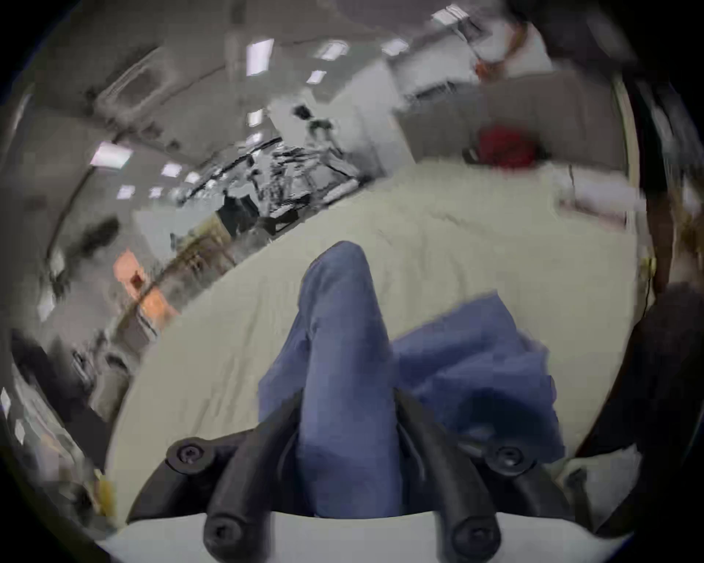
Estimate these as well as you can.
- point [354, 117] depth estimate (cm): 270.0
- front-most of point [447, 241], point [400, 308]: point [400, 308]
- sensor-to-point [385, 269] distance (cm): 34.9
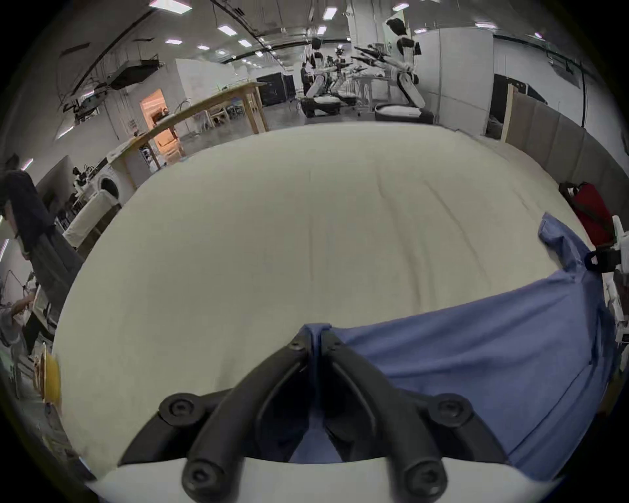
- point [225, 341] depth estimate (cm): 15.3
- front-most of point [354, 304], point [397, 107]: point [354, 304]
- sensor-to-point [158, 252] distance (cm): 26.1
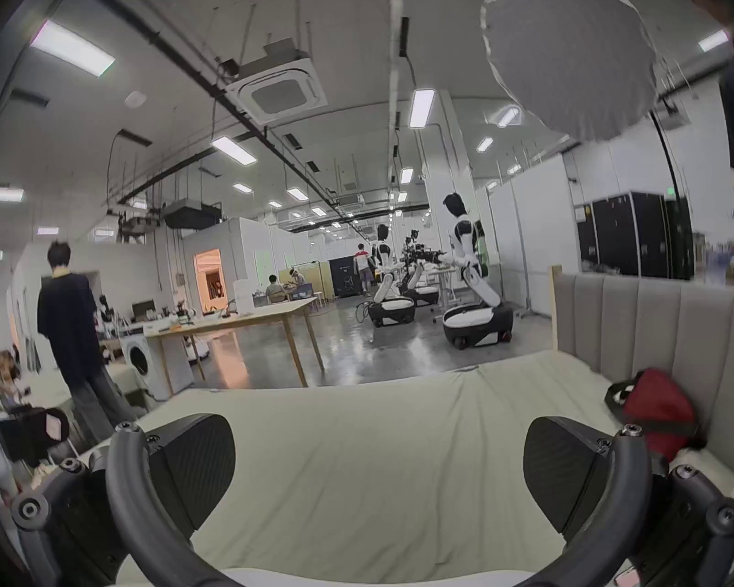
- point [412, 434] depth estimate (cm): 66.8
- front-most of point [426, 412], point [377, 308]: point [426, 412]
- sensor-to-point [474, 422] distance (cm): 65.3
